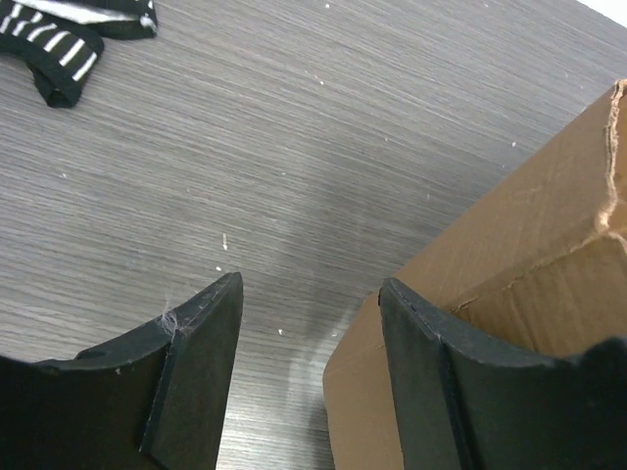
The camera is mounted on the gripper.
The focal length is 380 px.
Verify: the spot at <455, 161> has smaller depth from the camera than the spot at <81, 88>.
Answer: no
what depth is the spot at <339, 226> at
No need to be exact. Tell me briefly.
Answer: About 11 inches.
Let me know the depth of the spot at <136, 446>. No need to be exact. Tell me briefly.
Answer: Somewhere near 3 inches.
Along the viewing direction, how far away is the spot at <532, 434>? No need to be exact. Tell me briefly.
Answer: 2 inches or so.
